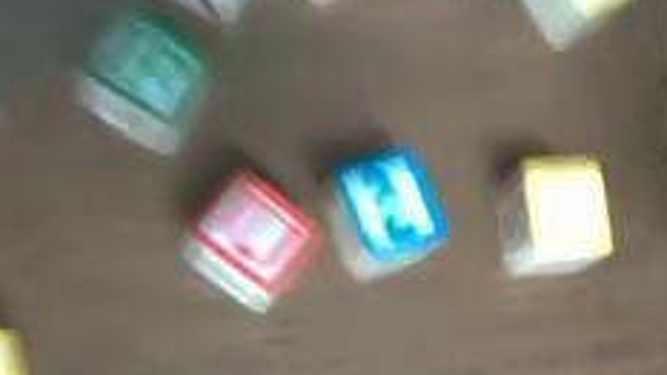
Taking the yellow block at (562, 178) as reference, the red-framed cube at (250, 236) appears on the left side in the photo.
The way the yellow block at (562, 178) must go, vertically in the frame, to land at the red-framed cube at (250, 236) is down.
